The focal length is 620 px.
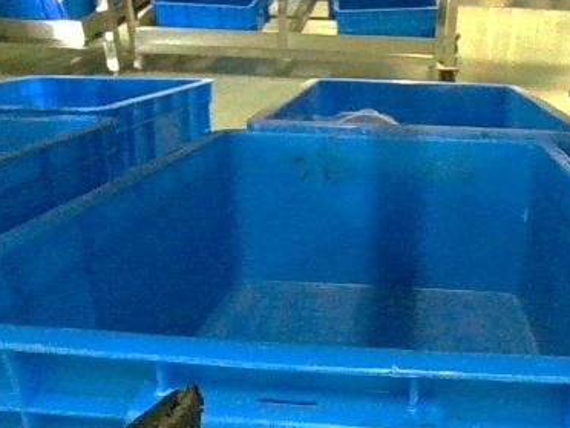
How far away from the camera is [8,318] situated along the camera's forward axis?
0.980 feet

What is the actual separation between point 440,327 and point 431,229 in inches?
4.06

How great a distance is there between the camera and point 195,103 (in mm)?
996

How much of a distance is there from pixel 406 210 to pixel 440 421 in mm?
418

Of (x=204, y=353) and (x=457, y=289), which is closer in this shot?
(x=204, y=353)

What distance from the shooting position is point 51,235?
335mm

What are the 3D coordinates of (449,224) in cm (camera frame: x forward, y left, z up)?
(58.5, -15.9, -1.0)

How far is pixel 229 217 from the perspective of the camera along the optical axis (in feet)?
1.996

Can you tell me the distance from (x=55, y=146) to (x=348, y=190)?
0.258 meters

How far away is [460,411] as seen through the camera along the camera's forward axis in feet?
0.618

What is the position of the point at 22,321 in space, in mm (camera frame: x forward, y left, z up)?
(309, 124, -52)

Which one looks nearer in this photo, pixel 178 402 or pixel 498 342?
pixel 178 402

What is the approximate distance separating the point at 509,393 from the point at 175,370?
108mm

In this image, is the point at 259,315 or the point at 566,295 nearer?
the point at 566,295

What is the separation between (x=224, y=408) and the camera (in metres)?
0.197

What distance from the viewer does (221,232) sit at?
23.36 inches

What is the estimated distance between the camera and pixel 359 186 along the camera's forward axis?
596mm

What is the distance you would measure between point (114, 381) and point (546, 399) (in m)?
0.143

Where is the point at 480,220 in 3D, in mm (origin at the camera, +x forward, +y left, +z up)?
(577, -187, -6)

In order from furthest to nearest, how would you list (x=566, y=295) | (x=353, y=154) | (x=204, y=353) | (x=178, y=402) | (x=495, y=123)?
(x=495, y=123), (x=353, y=154), (x=566, y=295), (x=204, y=353), (x=178, y=402)

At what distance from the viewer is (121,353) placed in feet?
0.659

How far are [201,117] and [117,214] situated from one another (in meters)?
0.649

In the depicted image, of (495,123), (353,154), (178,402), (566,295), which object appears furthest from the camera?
(495,123)
